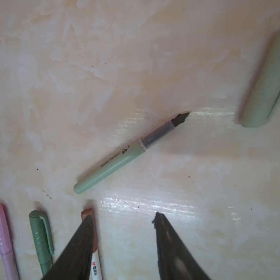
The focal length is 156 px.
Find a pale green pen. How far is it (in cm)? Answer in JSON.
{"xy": [116, 162], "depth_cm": 13.5}
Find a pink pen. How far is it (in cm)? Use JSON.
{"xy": [2, 240], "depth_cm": 18.9}
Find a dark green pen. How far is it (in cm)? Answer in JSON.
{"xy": [41, 240], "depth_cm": 17.3}
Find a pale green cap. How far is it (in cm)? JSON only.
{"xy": [273, 77], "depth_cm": 9.8}
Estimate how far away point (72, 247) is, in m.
0.067
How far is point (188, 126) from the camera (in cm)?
12.3
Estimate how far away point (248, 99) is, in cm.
11.0
